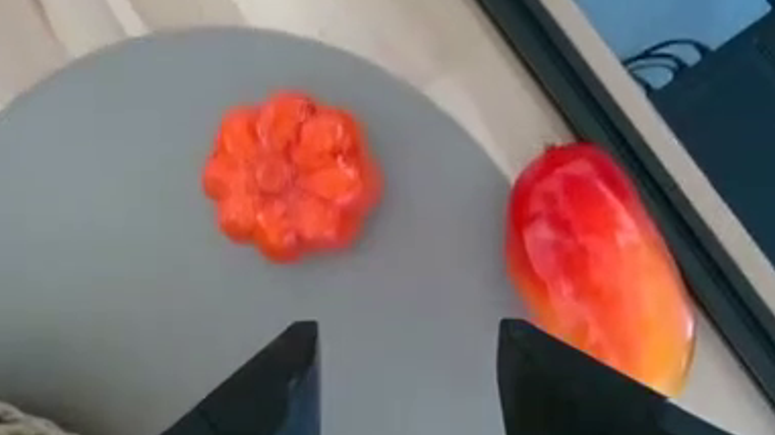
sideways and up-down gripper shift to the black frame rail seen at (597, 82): Right: 11 centimetres, then up: 2 centimetres.
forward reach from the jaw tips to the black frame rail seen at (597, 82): 22 centimetres.
